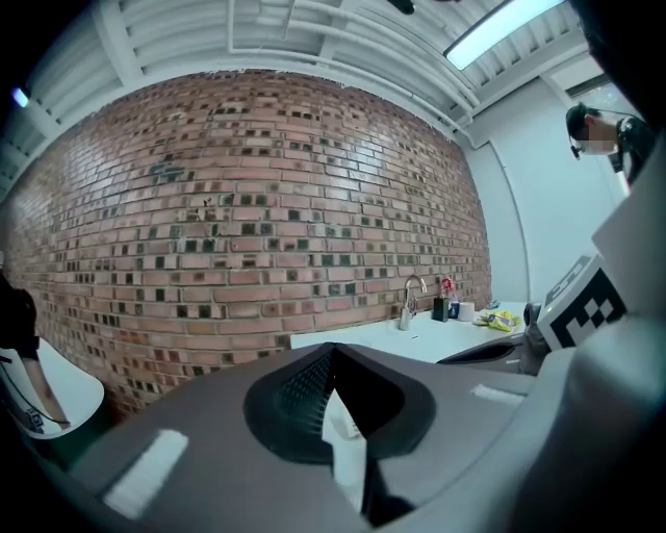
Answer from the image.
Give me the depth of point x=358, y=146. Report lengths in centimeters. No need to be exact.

74 cm

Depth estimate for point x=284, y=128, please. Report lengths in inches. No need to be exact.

24 in

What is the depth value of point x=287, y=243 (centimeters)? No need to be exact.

58 cm

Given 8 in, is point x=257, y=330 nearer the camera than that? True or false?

False

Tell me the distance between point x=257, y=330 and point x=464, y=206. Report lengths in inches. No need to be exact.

67 in

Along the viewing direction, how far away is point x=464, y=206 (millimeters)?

1077 mm

